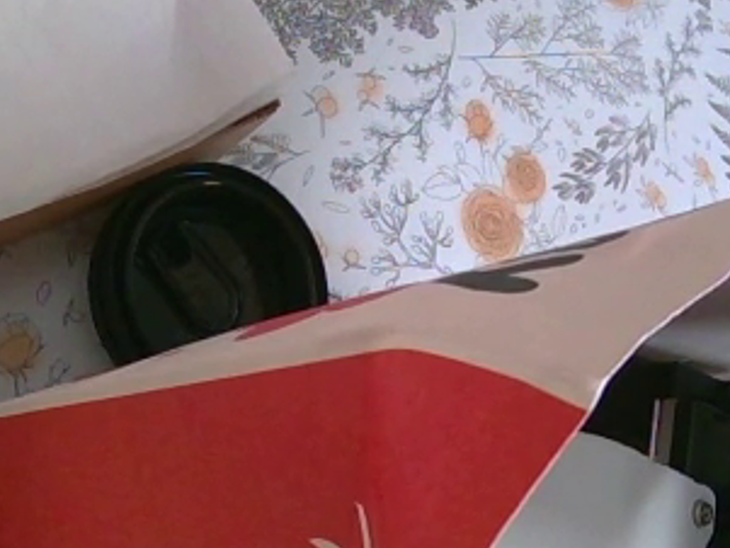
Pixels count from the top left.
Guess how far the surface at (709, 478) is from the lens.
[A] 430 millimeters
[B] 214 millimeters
[B] 214 millimeters
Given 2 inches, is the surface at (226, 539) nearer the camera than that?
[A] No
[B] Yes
[A] No
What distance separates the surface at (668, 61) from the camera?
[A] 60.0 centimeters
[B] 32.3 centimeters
[A] 60.0 centimeters
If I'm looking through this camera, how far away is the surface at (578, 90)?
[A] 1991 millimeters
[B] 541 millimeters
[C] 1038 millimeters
[B] 541 millimeters
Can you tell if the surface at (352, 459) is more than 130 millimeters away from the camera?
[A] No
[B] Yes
[A] No
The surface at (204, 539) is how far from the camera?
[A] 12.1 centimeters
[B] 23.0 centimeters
[A] 12.1 centimeters
